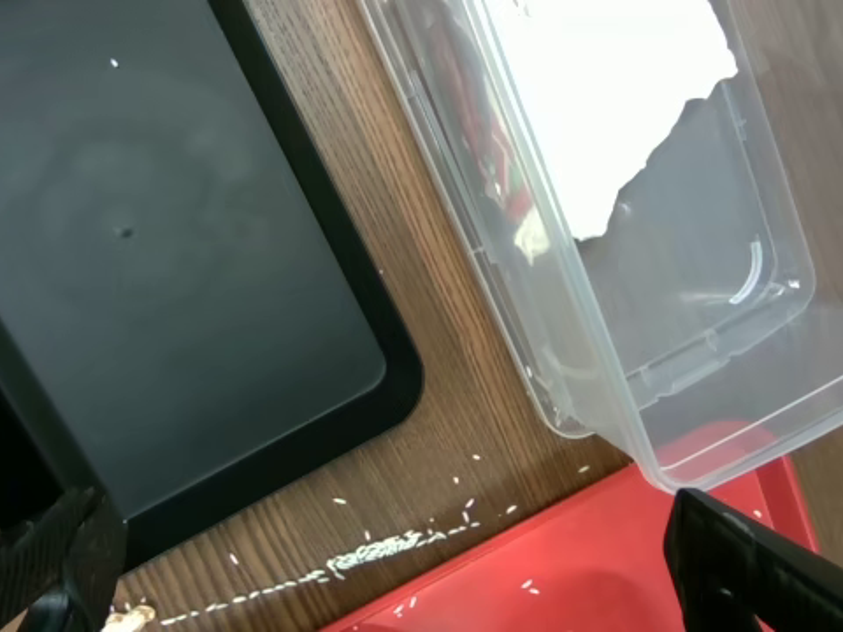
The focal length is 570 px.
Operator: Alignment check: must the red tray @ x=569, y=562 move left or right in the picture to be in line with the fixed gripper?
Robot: left
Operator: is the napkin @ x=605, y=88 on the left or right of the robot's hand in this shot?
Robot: right
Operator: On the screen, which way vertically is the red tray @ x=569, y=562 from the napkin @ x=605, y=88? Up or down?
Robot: down
